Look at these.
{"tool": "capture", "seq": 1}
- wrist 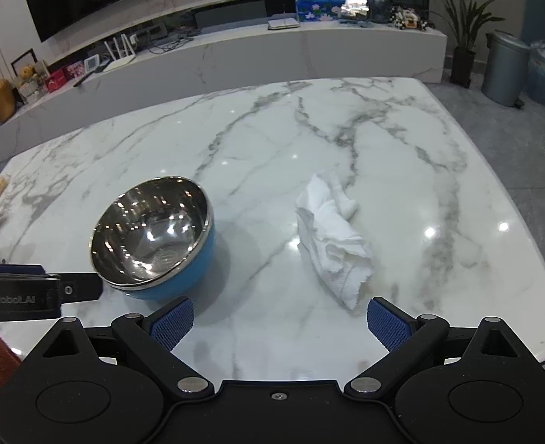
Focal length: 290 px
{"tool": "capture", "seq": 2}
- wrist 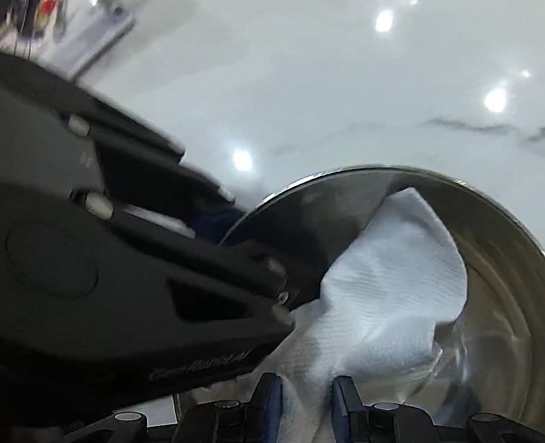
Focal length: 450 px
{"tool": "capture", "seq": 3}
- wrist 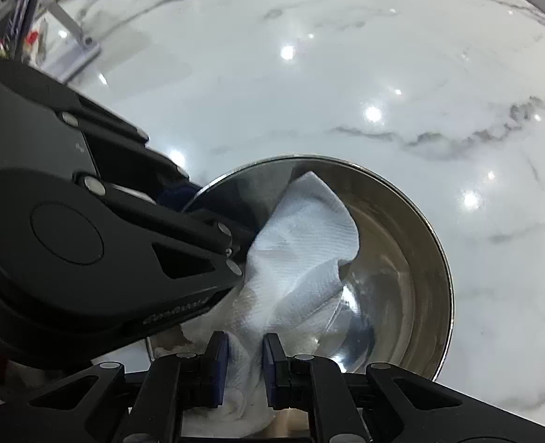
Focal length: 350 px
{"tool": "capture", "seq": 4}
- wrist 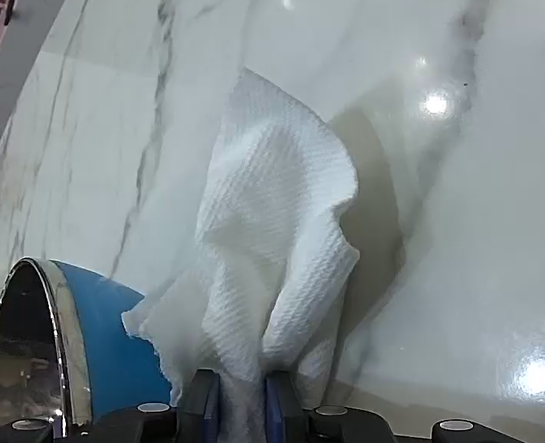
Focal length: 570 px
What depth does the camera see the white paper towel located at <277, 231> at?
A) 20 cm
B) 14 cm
B
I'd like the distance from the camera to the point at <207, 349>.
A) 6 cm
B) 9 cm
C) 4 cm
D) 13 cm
D
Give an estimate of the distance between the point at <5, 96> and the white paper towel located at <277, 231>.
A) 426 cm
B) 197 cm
B
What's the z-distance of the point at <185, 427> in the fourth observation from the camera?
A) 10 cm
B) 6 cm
A
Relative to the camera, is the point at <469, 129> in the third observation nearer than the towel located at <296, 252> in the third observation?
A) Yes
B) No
B
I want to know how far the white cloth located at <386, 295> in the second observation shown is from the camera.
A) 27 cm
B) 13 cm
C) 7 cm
B
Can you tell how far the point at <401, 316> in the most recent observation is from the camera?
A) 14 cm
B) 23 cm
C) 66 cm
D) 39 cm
A
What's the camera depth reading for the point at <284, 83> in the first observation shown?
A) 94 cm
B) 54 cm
B
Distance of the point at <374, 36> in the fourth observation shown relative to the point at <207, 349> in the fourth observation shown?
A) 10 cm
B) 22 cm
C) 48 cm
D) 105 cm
A
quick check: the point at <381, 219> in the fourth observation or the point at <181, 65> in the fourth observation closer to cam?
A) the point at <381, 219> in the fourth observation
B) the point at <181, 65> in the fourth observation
A
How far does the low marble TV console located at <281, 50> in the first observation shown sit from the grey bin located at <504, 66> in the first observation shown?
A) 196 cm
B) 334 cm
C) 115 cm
C
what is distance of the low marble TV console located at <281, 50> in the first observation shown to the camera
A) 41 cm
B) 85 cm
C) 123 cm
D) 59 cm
C
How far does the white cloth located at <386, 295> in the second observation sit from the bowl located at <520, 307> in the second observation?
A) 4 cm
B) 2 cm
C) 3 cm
A
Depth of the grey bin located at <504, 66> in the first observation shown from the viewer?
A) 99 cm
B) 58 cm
A
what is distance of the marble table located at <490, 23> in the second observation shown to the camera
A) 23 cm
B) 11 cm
A
